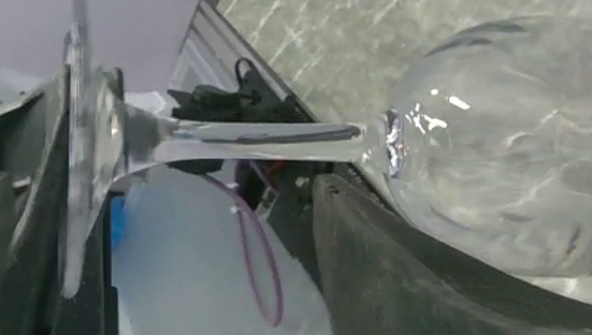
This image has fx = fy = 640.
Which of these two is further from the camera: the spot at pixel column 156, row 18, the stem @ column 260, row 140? The spot at pixel column 156, row 18.
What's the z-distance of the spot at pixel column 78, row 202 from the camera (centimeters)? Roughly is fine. 16 cm.
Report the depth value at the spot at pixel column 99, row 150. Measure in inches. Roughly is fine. 6 in.
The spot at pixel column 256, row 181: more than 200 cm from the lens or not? No.
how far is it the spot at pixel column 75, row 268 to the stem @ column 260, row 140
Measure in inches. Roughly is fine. 11 in.
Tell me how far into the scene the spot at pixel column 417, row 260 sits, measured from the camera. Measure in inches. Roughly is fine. 4 in.
